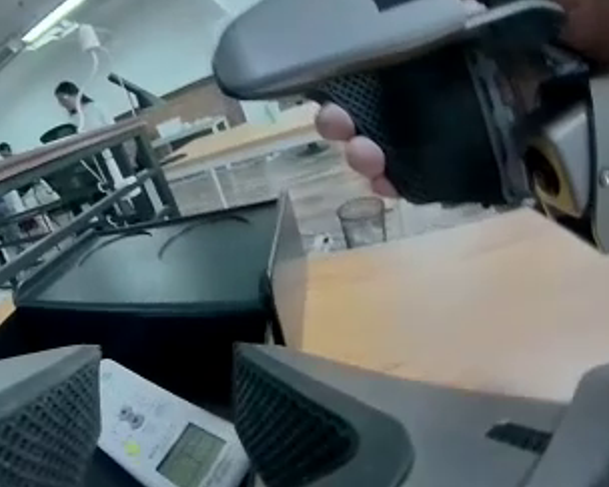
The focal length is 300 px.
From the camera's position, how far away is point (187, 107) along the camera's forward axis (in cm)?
465.7

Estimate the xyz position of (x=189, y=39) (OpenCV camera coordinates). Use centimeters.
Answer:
(-163.7, -338.2, 407.0)

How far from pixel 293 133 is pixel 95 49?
94.8cm

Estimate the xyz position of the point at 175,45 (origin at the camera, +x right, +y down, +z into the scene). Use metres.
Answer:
(-1.895, -3.324, 4.067)

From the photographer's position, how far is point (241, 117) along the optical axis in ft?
16.171

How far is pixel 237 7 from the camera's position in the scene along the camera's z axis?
12.487ft

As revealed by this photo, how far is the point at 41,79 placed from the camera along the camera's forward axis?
3652 millimetres

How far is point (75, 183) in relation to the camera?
4.866 feet

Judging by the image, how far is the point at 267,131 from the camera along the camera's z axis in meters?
1.367

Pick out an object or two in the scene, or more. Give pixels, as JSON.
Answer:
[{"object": "remote", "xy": [175, 441]}]

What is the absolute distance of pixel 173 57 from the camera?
415.6 cm

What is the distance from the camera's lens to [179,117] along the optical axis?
4712 millimetres
